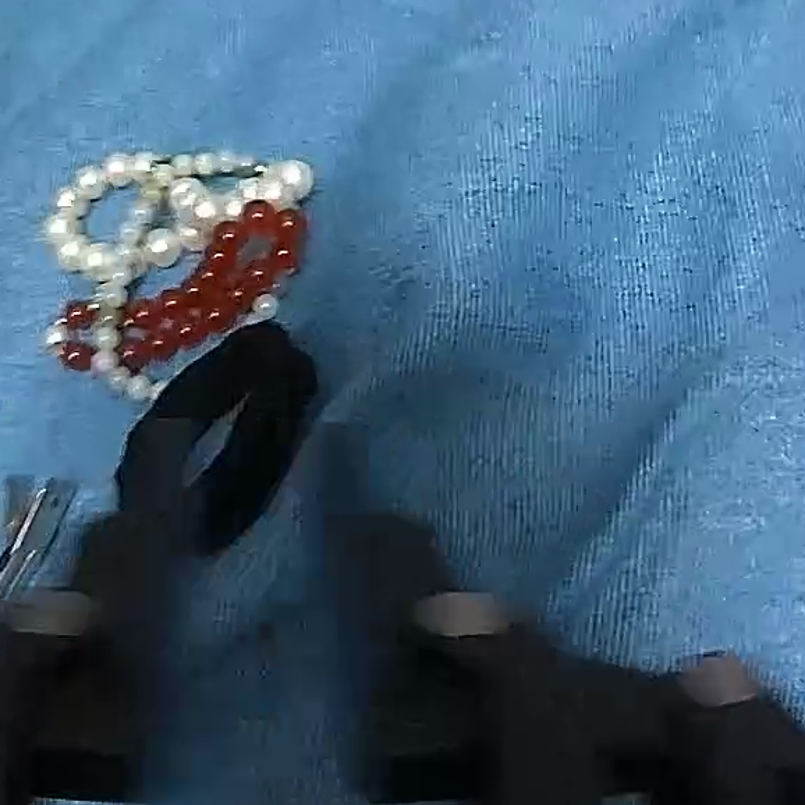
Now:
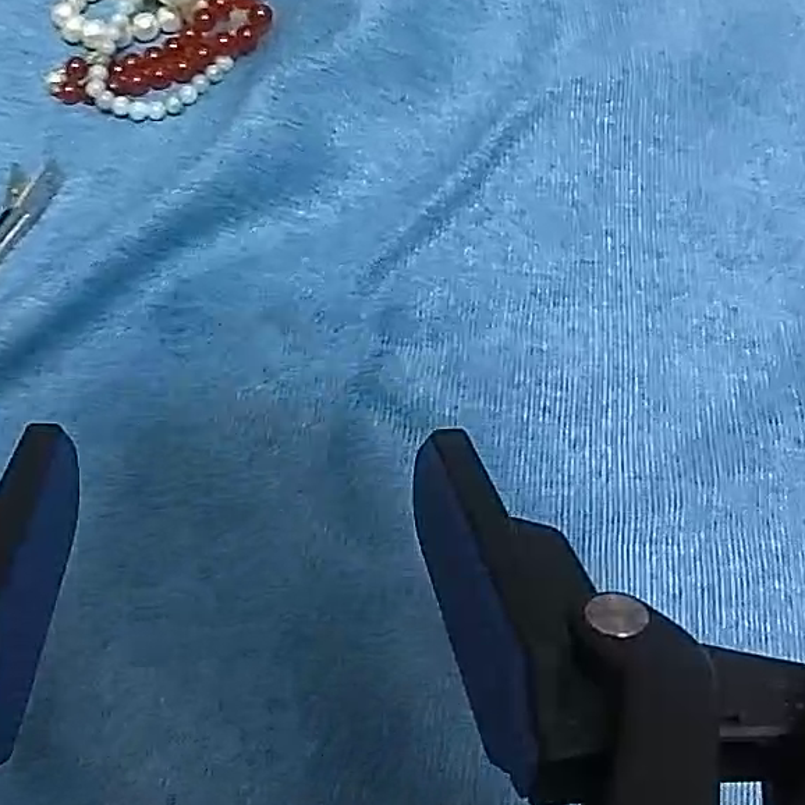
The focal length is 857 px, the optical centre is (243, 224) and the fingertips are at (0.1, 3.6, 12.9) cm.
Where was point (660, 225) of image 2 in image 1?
out of view
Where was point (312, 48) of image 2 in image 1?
[381, 302]
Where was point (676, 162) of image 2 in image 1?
out of view
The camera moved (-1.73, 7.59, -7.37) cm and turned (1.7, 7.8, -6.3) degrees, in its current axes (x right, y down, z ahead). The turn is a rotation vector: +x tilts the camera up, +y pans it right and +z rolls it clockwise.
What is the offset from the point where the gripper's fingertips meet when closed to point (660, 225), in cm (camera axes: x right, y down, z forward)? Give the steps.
Match in image 1: out of view, so can't triangulate
Estimated depth ≈ 19.4 cm
Right of the camera ≈ 10.3 cm
Down from the camera ≈ 0.0 cm
From the fingertips = (right, down, depth) − fingertips = (10.3, 0.0, 19.4) − (0.1, 3.6, 12.9) = (10.2, -3.6, 6.5) cm
Between the fingers? no
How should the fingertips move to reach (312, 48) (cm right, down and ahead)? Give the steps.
Match in image 1: (381, 302)
Lens distortion: small
With the camera's turn undone = (381, 302) rotated by (-1.7, -7.8, 6.3) degrees = (253, 335)
Shift in y = 335 − 48 = 287 px
Pixels from centre = 335 − 224 = 111 px
Depth = (focal length × move down − pixels from centre × move ahead) / shift = (857 × 7.59 − 111 × (-7.37)) / 287 = (6504.63 − (-818.07)) / 287 = 7322.7 / 287 = 25.5 cm
Right of the camera ≈ 2.1 cm
Down from the camera ≈ -5.4 cm
From the fingertips = (right, down, depth) − fingertips = (2.1, -5.4, 25.5) − (0.1, 3.6, 12.9) = (2.0, -9.0, 12.6) cm
Between the fingers? no
